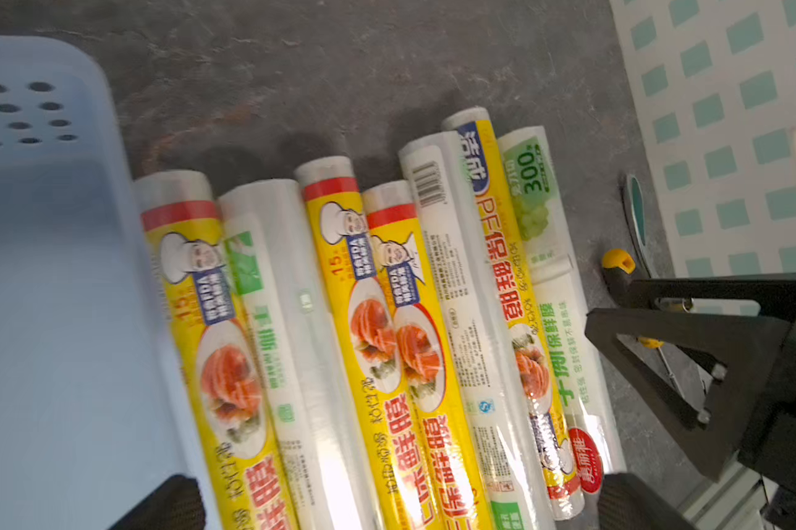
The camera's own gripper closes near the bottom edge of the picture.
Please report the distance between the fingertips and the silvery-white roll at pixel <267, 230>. 16.6 cm.
